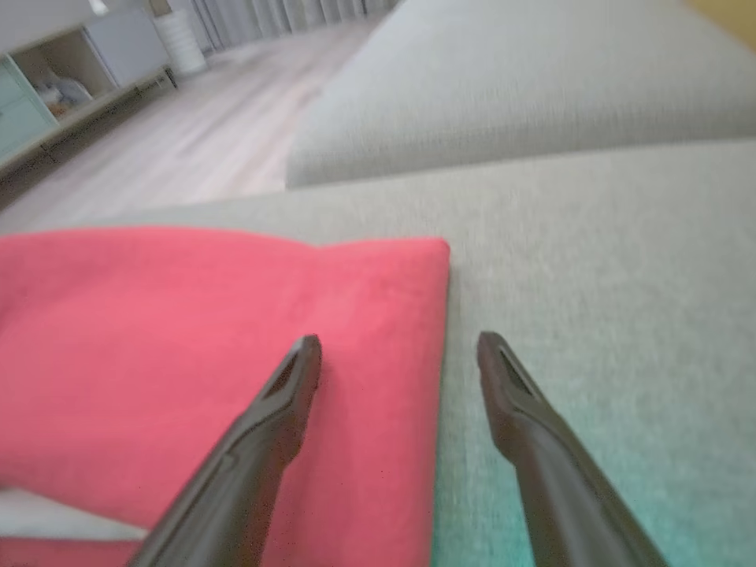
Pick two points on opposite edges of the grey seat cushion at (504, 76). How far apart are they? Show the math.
Actual size ≈ 46.4 cm
Edge pixels: (321, 97), (748, 50)
Size in pixels = √((748 − 321)² + (97 − 50)²) = 430 px
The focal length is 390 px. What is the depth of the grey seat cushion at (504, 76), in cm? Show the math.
Distance = focal length × actual size / size in pixels = 390 × 46.4 / 430 = 42.1 cm
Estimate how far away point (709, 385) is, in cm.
11.2
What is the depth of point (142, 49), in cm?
218.4
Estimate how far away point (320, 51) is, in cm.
232.3
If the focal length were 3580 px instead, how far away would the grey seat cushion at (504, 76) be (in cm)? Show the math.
Distance = focal length × actual size / size in pixels = 3580 × 46.4 / 430 = 386.3 cm
